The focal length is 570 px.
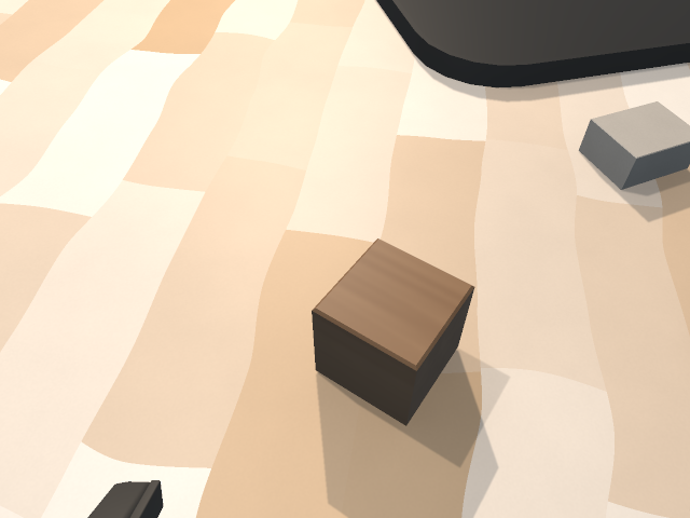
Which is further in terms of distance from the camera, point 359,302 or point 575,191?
point 575,191

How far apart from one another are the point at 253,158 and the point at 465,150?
0.284 feet

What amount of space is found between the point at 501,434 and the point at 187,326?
9.7 cm

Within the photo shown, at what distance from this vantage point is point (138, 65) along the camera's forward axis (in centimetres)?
27.4

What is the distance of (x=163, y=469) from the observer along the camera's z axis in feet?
0.483

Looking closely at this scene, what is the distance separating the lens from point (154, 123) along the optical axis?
24.4cm

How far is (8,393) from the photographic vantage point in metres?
0.162

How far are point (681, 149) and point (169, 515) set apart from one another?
0.712ft

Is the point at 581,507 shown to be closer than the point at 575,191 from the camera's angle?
Yes

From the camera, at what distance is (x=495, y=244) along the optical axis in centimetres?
19.9

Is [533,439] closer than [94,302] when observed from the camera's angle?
Yes

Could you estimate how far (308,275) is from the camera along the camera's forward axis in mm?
189

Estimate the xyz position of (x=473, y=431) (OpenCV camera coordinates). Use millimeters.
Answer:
(35, 47, 153)

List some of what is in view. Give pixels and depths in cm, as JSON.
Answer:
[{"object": "block", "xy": [389, 328], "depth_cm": 13.9}]

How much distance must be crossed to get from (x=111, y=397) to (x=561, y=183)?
0.175m

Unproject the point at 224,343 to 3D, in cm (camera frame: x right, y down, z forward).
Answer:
(-3.6, 2.5, 17.2)

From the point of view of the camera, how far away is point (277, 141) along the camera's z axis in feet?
0.777

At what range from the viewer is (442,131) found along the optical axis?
0.243 metres
